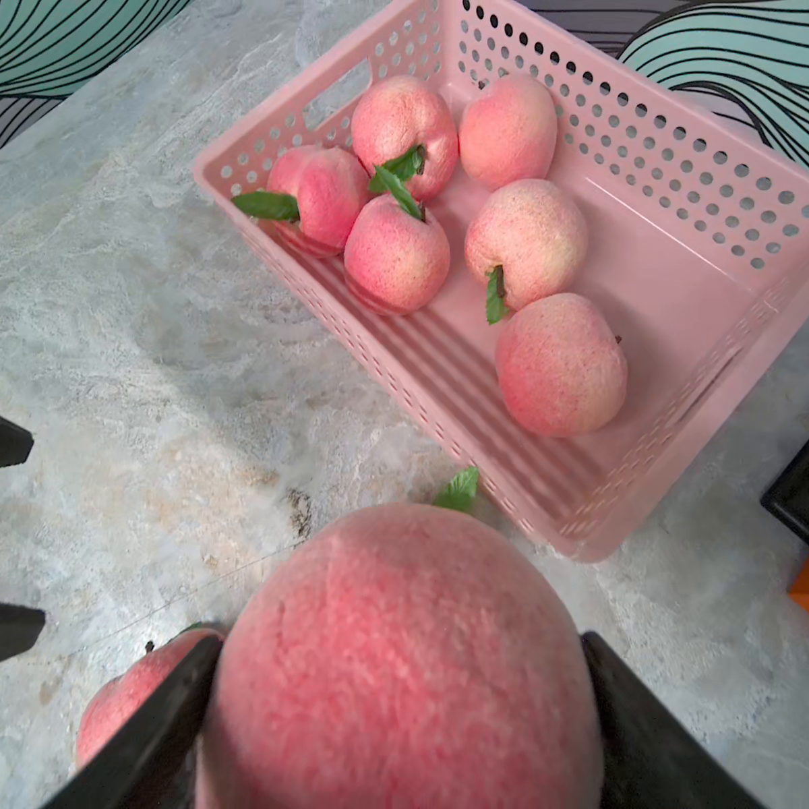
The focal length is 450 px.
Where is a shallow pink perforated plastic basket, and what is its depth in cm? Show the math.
Position in the image: (725, 240)
Edge pixels: (321, 58), (737, 403)
Span in pixels = sqrt((737 - 321)^2 + (403 - 58)^2) = 540 px
Real span ≈ 34.6 cm
Distance from the camera = focal length * real span / span in pixels = 450 * 34.6 / 540 = 28.8 cm
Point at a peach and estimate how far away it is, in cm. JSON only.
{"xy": [559, 358], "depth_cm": 25.2}
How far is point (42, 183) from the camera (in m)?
0.441
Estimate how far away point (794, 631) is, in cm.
26.1
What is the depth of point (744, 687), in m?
0.255
